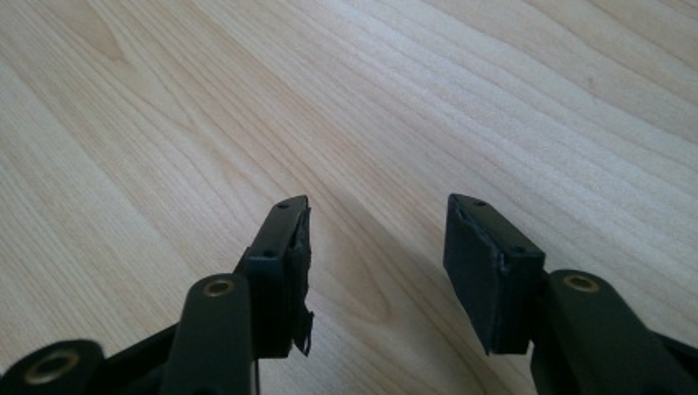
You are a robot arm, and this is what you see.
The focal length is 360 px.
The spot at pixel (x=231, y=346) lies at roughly 5.3 cm from the camera.
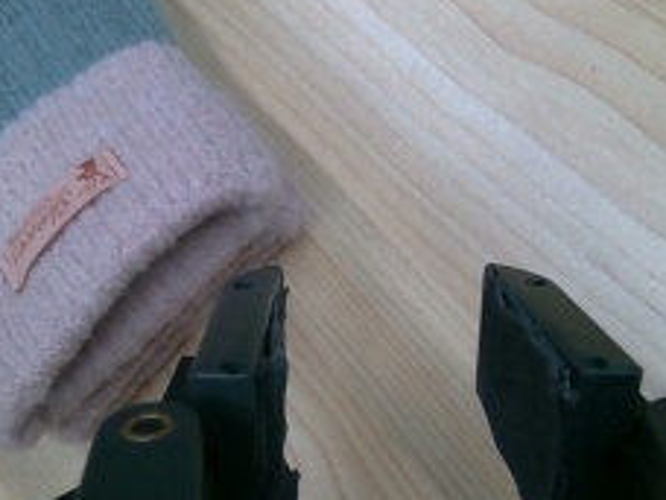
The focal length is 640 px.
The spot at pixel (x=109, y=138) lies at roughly 12.7 cm from the camera.
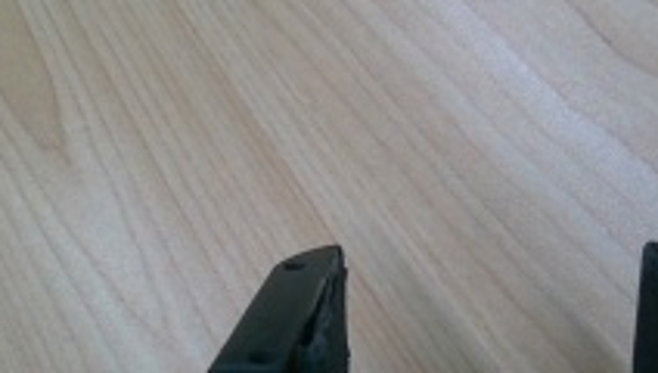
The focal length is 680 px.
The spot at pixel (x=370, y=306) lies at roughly 12.6 cm from the camera.
